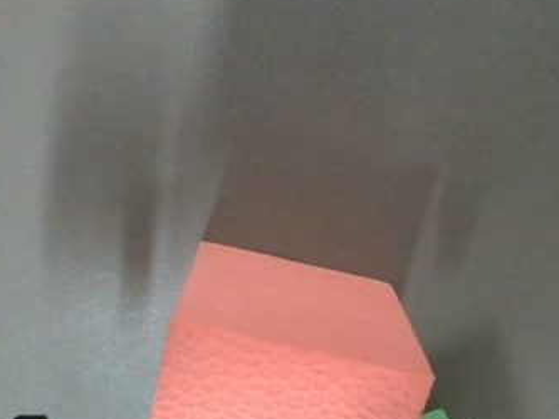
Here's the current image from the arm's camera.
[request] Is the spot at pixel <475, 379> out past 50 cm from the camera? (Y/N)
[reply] N
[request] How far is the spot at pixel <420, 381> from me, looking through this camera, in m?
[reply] 0.142 m
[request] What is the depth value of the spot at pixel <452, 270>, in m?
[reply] 0.201 m
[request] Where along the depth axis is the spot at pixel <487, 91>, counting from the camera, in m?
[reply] 0.190 m
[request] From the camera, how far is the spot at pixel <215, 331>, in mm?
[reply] 140 mm
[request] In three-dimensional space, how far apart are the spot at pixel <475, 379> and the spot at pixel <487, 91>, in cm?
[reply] 9.2 cm
